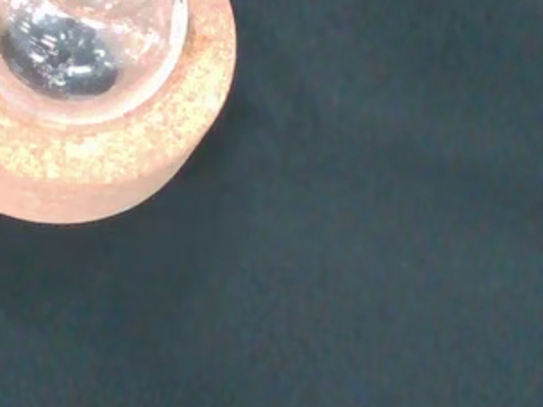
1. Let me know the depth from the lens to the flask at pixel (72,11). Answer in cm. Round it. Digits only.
23
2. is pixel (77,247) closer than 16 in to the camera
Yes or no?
yes
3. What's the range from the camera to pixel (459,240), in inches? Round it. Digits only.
12
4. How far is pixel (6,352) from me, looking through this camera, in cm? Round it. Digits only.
25
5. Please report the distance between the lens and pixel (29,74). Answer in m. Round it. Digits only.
0.24
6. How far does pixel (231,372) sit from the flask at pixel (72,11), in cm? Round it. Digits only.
9
